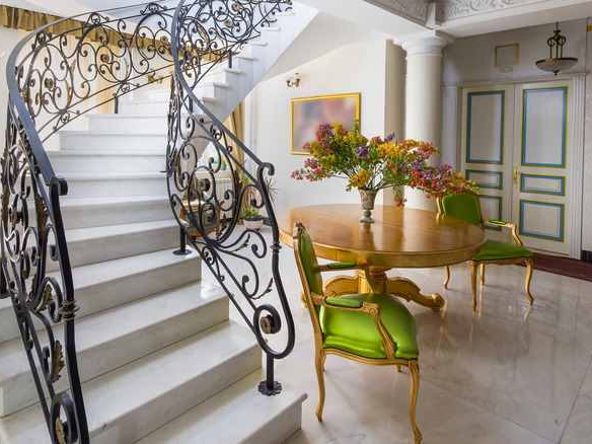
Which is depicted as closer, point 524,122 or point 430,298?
point 430,298

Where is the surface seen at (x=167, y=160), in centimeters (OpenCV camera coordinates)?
(-78, -37, 265)

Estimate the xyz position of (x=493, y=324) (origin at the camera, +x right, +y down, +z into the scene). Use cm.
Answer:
(149, 78, 339)

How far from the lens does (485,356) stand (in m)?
2.89

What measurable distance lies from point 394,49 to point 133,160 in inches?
152

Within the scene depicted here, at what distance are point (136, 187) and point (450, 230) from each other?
2144 millimetres

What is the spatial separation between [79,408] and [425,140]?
14.5ft

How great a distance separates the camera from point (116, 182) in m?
2.77

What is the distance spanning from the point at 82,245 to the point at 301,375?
1.43m

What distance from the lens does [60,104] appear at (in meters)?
6.05

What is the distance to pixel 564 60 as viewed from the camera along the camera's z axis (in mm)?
4713

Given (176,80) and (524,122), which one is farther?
(524,122)

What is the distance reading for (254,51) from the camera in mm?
4564

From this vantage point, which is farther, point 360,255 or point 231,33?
point 231,33

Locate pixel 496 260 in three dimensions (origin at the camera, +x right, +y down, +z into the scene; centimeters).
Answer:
(165, 31, 370)

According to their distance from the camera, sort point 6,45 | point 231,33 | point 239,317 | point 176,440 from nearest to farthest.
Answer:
point 176,440, point 239,317, point 231,33, point 6,45

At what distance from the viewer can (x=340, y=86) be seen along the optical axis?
6031 millimetres

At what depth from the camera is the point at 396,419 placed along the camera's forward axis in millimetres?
2234

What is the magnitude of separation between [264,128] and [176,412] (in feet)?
19.1

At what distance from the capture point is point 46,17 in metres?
5.50

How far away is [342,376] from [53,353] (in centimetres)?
174

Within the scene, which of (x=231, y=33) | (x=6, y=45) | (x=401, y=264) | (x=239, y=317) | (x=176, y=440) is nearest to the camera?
(x=176, y=440)

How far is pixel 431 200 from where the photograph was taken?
507cm
